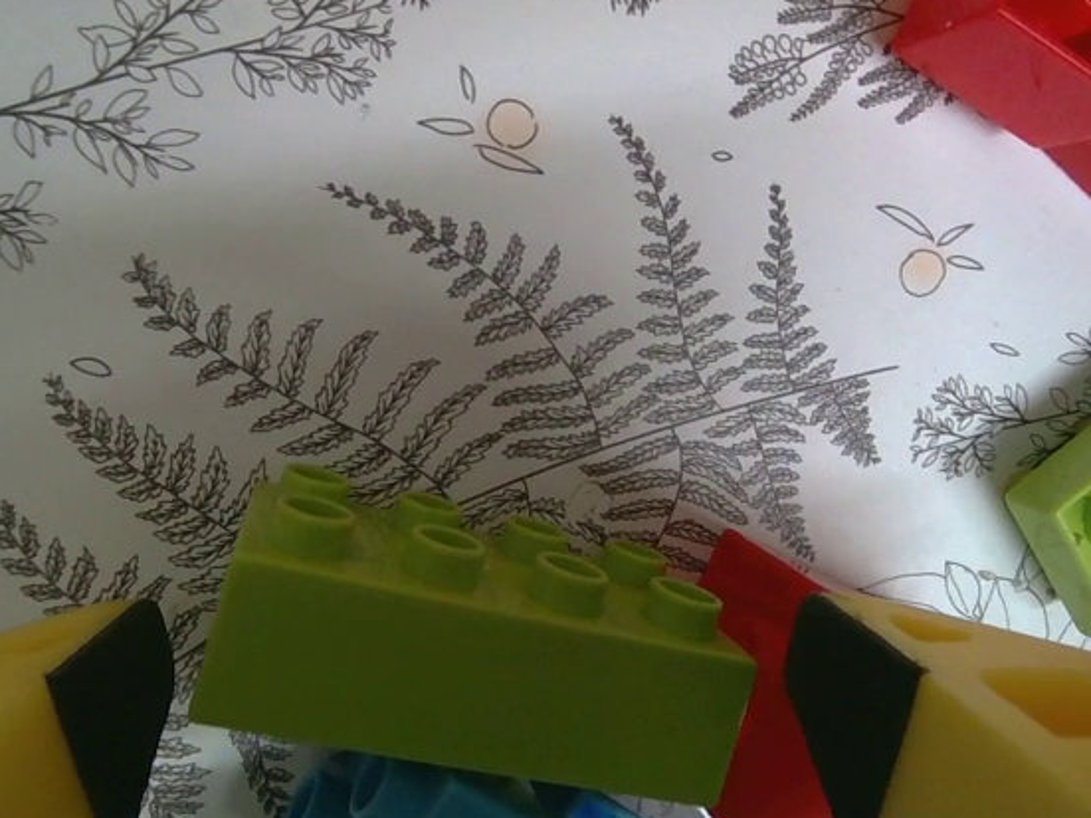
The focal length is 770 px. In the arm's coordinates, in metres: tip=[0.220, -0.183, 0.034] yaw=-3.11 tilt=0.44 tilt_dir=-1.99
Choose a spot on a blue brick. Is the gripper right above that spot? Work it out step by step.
Blue brick: pixel (400, 797)
Spot straight below the gripper: (478, 634)
Error right in the picture ≈ -0.010 m
Error up in the picture ≈ -0.020 m
Picture right, in the arm's axes = (cos(yaw), sin(yaw)) = (cos(-3.11), sin(-3.11)) = (-1.000, -0.032)
Picture up, in the arm's axes = (-sin(yaw), cos(yaw)) = (0.032, -1.000)
Move = error right · picture right + error up · picture up = -0.010 · (-1.000, -0.032) + (-0.020) · (0.032, -1.000) = (0.009, 0.020) m
New position = tip + move = (0.220, -0.183) + (0.009, 0.020) = (0.229, -0.163) m
Length of the move = √(0.009² + 0.020²) = 0.022 m
Lined up (within 0.02 m)? 0.022 ≥ 0.02, so no
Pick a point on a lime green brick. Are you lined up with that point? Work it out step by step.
Lime green brick: pixel (468, 636)
Spot straight below the gripper: (478, 634)
Error right in the picture ≈ -0.003 m
Error up in the picture ≈ 0.002 m
Picture right, in the arm's axes = (cos(yaw), sin(yaw)) = (cos(-3.11), sin(-3.11)) = (-1.000, -0.032)
Picture up, in the arm's axes = (-sin(yaw), cos(yaw)) = (0.032, -1.000)
Move = error right · picture right + error up · picture up = -0.003 · (-1.000, -0.032) + 0.002 · (0.032, -1.000) = (0.003, -0.002) m
New position = tip + move = (0.220, -0.183) + (0.003, -0.002) = (0.223, -0.185) m
Length of the move = √(0.003² + (-0.002)²) = 0.004 m
Lined up (within 0.02 m)? 0.004 < 0.02, so yes
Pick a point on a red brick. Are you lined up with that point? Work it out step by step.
Red brick: pixel (781, 729)
Spot straight below the gripper: (478, 634)
Error right in the picture ≈ 0.042 m
Error up in the picture ≈ -0.018 m
Picture right, in the arm's axes = (cos(yaw), sin(yaw)) = (cos(-3.11), sin(-3.11)) = (-1.000, -0.032)
Picture up, in the arm's axes = (-sin(yaw), cos(yaw)) = (0.032, -1.000)
Move = error right · picture right + error up · picture up = 0.042 · (-1.000, -0.032) + (-0.018) · (0.032, -1.000) = (-0.043, 0.017) m
New position = tip + move = (0.220, -0.183) + (-0.043, 0.017) = (0.177, -0.166) m
Length of the move = √((-0.043)² + 0.017²) = 0.046 m
Lined up (within 0.02 m)? 0.046 ≥ 0.02, so no
